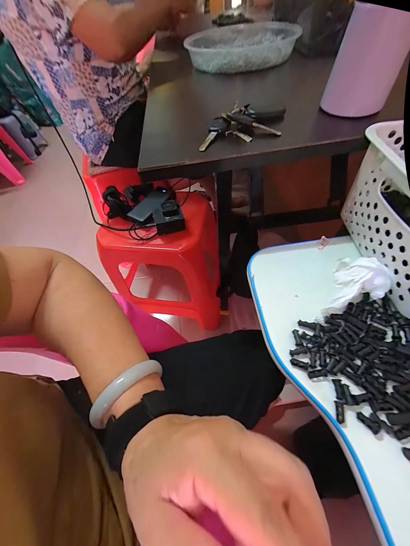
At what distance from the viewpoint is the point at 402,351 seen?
0.19 metres

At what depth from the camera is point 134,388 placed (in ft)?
0.56

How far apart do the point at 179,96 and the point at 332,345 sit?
602mm

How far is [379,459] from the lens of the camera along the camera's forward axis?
0.532 feet

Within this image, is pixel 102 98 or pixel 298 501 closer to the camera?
pixel 298 501

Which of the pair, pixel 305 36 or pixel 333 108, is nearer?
pixel 333 108

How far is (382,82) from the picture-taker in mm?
247

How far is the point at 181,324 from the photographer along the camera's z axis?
854 millimetres

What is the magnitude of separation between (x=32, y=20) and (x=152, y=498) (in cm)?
94.5

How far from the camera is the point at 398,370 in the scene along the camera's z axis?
191 mm

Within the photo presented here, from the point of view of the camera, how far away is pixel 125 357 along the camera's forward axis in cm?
19.3

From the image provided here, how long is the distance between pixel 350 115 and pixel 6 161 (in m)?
2.56

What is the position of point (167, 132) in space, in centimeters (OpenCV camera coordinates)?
(-11.8, -44.1, 64.3)

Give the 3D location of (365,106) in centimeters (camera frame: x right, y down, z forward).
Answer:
(21.0, -21.7, 26.8)

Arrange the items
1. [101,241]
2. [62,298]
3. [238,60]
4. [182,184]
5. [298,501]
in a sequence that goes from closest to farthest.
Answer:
[298,501] → [62,298] → [238,60] → [101,241] → [182,184]

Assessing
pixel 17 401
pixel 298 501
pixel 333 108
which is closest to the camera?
pixel 298 501

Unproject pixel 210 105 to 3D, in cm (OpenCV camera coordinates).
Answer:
(1.4, -43.9, 53.7)

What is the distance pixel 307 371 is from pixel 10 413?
258 mm

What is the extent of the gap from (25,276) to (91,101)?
700 millimetres

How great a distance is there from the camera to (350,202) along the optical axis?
0.907ft

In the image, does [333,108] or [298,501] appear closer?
[298,501]

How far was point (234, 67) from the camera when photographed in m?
0.44

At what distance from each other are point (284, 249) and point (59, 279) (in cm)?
28.0
